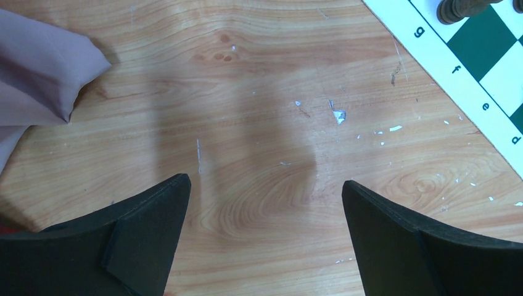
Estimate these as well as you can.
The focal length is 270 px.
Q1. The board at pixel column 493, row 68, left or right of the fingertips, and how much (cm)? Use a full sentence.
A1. The arm's lateral step to align the jaws with the board at pixel column 493, row 68 is 15.5 centimetres right.

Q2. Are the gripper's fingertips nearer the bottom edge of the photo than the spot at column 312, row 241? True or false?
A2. False.

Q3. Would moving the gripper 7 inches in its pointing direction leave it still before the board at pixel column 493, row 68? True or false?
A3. False.

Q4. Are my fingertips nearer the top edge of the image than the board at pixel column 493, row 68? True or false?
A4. False.

